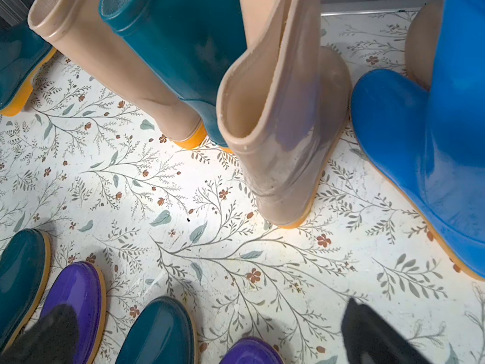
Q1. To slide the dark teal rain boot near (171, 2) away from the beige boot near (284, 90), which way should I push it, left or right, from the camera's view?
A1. left

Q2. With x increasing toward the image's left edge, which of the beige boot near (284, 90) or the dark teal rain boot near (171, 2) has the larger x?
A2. the dark teal rain boot

